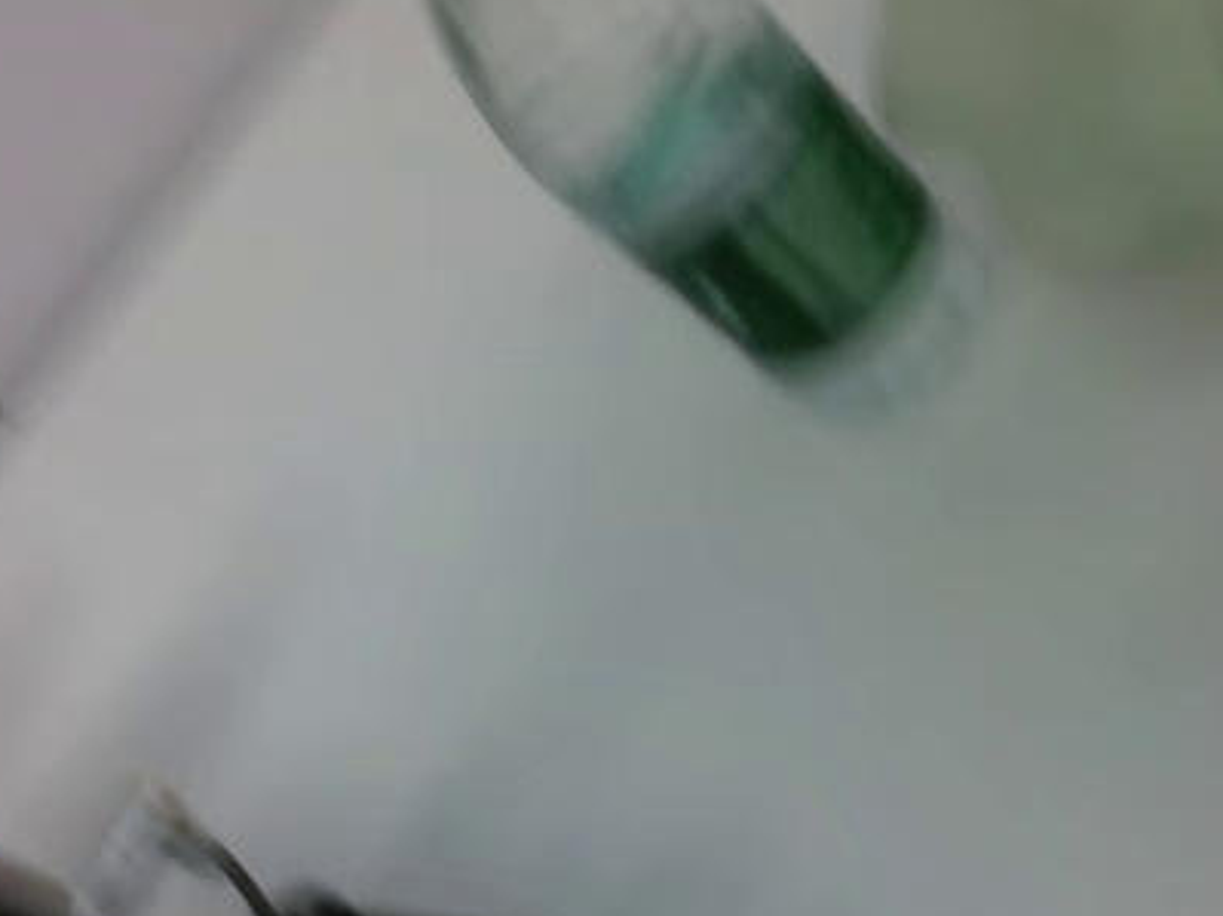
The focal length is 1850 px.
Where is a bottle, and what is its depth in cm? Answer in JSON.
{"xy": [626, 68], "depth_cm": 36.4}
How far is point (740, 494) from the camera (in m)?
0.47
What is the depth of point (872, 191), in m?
0.41
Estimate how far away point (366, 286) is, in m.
0.65
